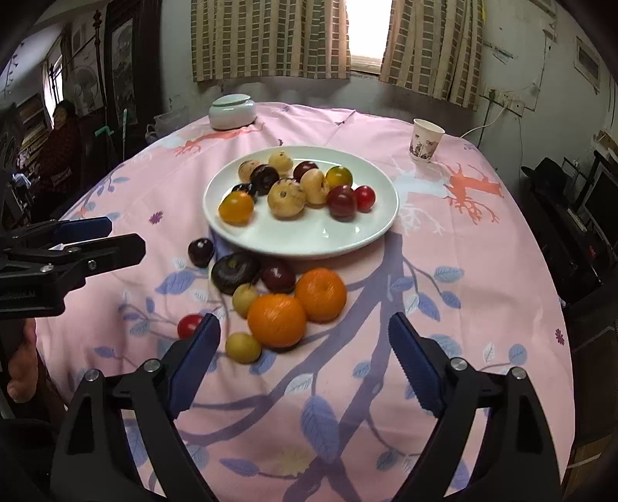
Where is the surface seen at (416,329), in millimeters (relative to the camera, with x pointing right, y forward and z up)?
(104, 197, -72)

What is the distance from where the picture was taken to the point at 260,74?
968mm

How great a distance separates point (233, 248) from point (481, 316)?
286 mm

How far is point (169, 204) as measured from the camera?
325 mm

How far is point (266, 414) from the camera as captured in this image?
146 mm

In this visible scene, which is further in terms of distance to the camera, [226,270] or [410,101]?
[410,101]

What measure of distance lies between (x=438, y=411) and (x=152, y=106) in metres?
1.942

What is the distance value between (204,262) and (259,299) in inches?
3.81

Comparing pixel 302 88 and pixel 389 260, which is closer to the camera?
pixel 389 260

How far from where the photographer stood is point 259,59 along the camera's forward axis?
0.921 meters

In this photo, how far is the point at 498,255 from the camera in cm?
24.9

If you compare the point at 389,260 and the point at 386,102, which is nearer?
the point at 389,260

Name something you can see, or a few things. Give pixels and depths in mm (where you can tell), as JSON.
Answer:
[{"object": "paper cup", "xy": [426, 146], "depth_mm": 416}, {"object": "red tomato", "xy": [189, 324]}, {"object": "white oval plate", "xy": [328, 236], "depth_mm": 273}, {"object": "white lidded jar", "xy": [233, 112], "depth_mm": 527}, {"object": "dark mangosteen", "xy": [236, 272], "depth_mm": 216}]

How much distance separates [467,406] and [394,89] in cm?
124.5

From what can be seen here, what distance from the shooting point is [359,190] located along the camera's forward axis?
0.293 meters

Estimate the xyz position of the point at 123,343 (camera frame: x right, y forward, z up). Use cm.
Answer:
(-17.9, 16.9, -8.9)

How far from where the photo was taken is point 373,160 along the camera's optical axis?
42.8cm

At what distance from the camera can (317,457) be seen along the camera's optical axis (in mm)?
124
